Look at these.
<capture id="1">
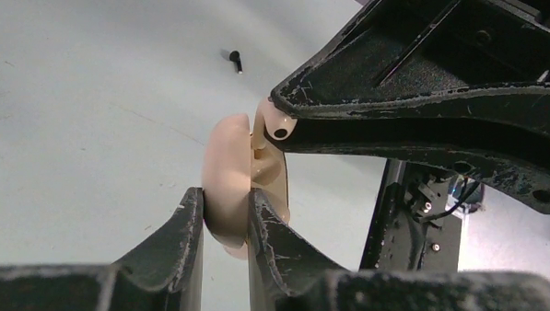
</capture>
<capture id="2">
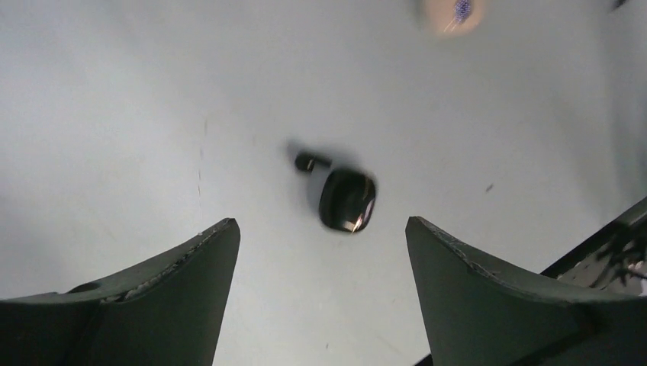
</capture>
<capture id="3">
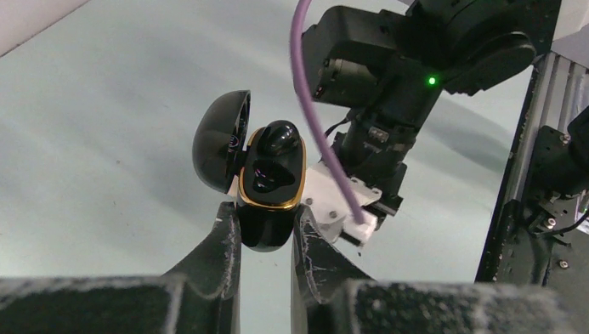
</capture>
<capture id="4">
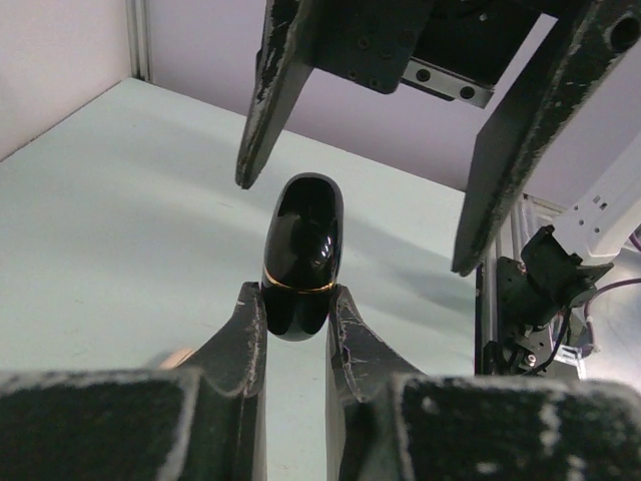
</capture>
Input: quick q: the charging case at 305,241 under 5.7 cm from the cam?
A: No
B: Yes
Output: A
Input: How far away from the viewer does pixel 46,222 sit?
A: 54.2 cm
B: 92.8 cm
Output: A
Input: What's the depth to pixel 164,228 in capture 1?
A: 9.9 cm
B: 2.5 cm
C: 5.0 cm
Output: A
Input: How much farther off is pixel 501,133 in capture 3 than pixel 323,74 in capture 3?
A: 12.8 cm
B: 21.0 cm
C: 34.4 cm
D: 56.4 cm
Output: C
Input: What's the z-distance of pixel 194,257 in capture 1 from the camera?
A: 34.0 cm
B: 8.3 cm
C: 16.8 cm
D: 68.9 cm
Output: B
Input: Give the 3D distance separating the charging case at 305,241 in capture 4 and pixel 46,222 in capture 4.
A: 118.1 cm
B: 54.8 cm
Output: B
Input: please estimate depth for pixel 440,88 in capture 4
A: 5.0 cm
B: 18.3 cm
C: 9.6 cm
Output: B
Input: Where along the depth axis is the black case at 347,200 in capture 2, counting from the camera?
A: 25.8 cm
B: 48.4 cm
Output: A
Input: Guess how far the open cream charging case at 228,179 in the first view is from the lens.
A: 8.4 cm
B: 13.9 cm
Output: B
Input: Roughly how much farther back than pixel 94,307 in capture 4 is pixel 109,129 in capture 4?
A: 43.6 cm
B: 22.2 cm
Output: B
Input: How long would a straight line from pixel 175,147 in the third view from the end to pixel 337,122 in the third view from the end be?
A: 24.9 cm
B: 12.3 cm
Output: B
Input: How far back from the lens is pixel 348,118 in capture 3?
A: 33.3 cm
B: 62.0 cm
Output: A
